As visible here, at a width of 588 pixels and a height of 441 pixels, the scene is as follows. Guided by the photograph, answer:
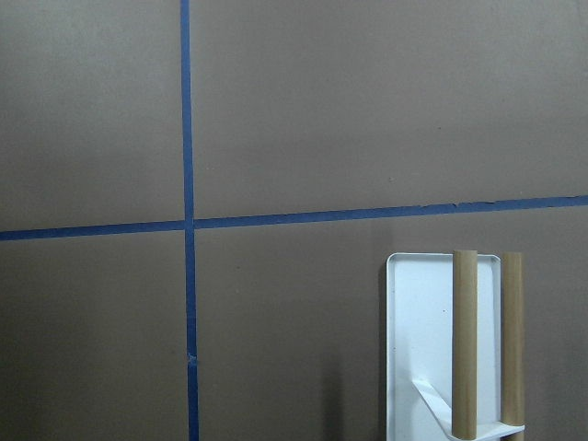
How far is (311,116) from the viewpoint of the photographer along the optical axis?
441 mm

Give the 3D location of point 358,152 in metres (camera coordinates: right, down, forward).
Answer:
(0.065, -0.069, 0.432)

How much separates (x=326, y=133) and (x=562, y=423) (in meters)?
0.35

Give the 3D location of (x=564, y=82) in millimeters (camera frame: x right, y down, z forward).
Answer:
(267, -136, 421)

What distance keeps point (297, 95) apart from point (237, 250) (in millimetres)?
172

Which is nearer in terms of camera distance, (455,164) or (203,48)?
(455,164)

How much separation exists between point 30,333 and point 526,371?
48.9cm

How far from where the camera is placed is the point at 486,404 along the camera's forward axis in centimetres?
39.1

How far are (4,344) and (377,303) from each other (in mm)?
386

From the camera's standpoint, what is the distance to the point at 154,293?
43.3 cm

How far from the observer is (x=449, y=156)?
423mm

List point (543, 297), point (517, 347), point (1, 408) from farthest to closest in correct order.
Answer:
point (1, 408), point (543, 297), point (517, 347)

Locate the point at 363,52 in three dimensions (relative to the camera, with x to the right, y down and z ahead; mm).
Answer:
(71, -173, 444)

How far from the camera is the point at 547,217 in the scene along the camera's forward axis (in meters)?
0.41

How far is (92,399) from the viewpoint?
426mm

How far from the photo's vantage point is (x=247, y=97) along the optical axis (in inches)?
17.72

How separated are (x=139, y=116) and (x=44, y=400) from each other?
308 millimetres

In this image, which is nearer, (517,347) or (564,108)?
(517,347)

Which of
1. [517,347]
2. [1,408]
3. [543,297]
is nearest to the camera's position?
[517,347]

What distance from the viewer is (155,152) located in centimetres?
45.2

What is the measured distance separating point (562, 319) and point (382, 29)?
333 mm

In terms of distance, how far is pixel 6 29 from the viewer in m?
0.49
